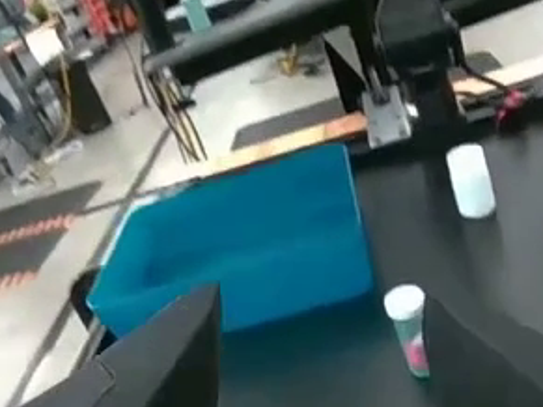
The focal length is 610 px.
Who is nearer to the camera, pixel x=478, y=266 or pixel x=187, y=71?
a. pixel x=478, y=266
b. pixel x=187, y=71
a.
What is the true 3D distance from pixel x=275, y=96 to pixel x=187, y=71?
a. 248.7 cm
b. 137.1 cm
a.
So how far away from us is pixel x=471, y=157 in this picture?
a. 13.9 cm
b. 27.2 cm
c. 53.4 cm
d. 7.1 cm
c.
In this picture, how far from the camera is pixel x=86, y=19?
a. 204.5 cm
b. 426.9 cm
b.
